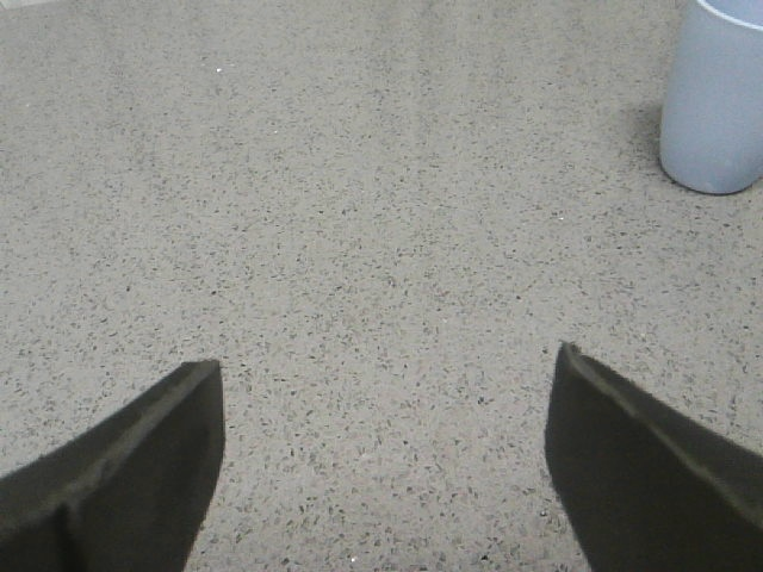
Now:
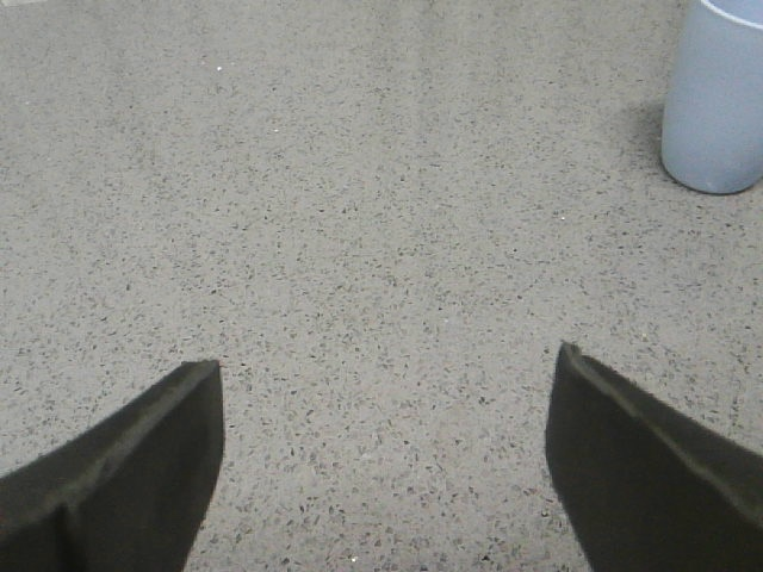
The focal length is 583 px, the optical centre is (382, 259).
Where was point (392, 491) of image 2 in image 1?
[392, 491]
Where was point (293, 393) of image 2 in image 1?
[293, 394]
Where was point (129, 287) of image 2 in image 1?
[129, 289]
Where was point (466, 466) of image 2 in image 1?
[465, 466]
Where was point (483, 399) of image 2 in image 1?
[482, 400]
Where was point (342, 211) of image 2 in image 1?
[342, 212]
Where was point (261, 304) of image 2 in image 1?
[261, 305]
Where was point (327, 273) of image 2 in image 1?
[326, 274]
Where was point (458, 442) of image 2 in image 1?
[457, 442]
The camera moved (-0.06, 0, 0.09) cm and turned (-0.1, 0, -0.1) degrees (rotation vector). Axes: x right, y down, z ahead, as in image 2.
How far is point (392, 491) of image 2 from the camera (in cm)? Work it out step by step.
Same point in image 1: (392, 491)
Lens distortion: small
With the camera's turn undone = (392, 491) rotated by (0.1, 0, 0.1) degrees = (392, 490)
Disparity in y = 490 - 491 = -1 px, too small to triangulate
Depth by eye ≈ 23.8 cm
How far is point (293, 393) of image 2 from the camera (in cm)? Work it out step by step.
Same point in image 1: (293, 394)
Lens distortion: small
With the camera's turn undone = (293, 394) rotated by (0.1, 0, 0.1) degrees = (293, 393)
Disparity in x = 293 - 293 = 0 px, too small to triangulate
Depth by eye ≈ 27.1 cm
